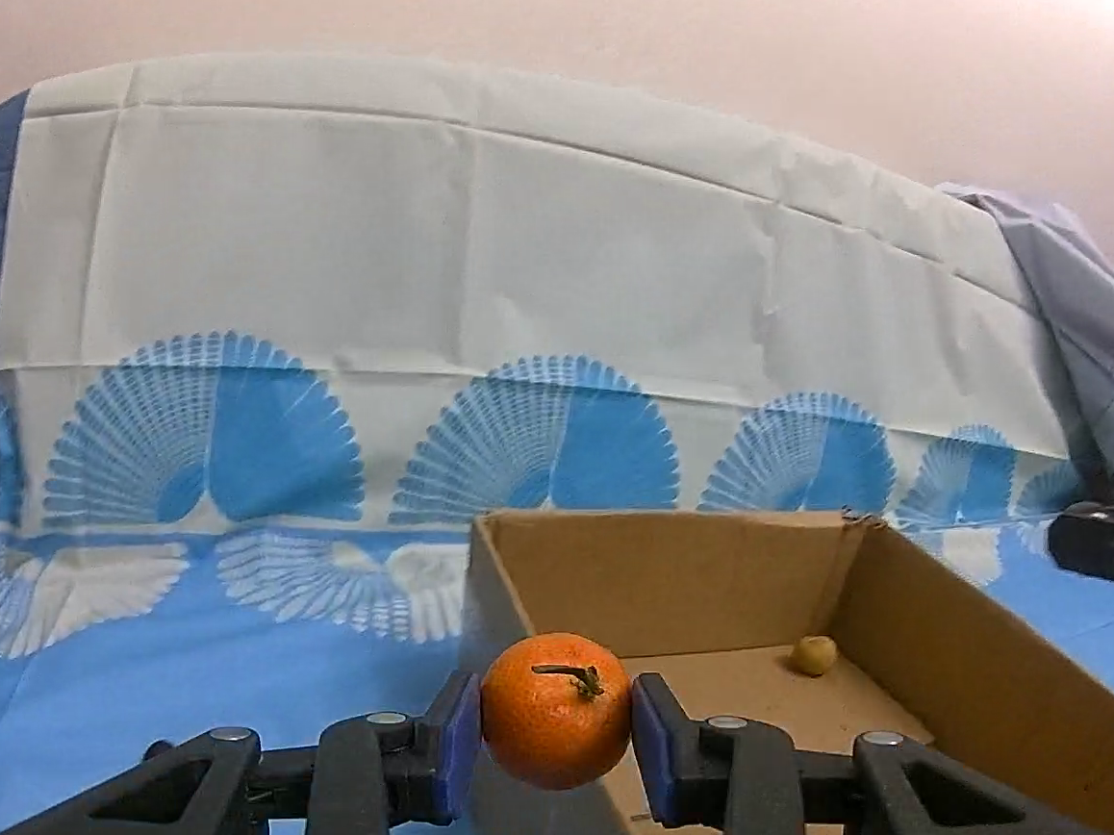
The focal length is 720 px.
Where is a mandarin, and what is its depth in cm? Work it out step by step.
Position in the image: (557, 711)
Opposite edges: (556, 633), (556, 790)
Size in pixels = 790 - 633 = 157 px
Physical size ≈ 3.2 cm
Depth = focal length · physical size / size in pixels = 720 · 3.2 / 157 = 14.7 cm
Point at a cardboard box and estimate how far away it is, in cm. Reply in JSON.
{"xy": [918, 644], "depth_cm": 42.5}
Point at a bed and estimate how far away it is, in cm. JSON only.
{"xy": [196, 644], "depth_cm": 43.2}
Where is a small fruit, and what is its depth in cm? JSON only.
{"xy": [812, 653], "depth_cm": 45.6}
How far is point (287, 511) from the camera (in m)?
0.563
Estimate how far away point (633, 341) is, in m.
0.646
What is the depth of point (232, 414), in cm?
52.6
